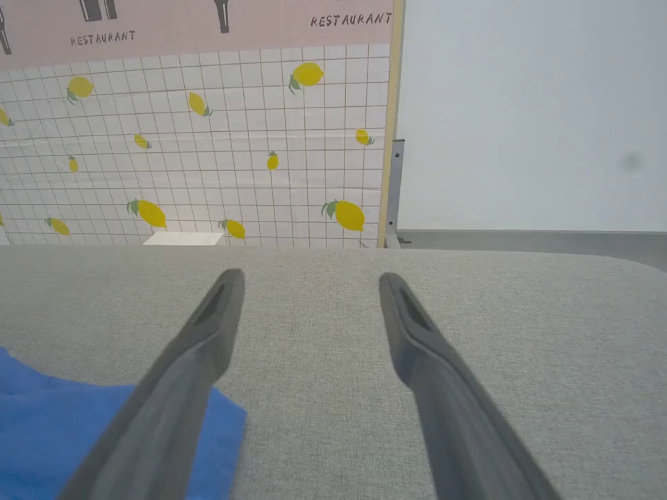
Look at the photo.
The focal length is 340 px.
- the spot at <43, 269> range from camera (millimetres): 378
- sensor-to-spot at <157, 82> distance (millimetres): 731
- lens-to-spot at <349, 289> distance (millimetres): 355
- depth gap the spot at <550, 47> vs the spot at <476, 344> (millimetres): 526
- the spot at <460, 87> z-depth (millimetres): 871
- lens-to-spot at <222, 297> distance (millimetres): 93
